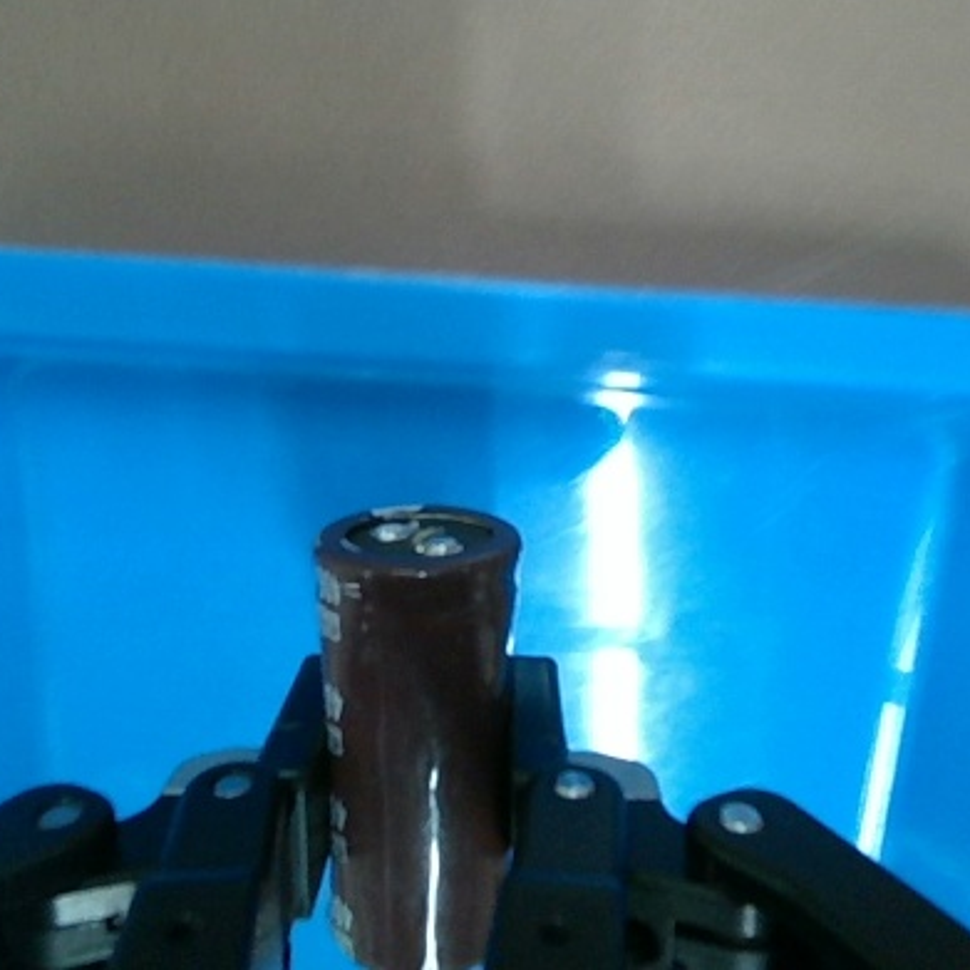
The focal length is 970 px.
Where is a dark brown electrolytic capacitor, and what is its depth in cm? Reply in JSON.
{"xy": [415, 579], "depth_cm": 11.8}
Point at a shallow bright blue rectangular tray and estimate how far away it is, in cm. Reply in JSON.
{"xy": [834, 542], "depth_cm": 20.4}
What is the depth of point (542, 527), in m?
0.201
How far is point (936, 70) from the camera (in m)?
0.184
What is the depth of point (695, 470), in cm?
19.9
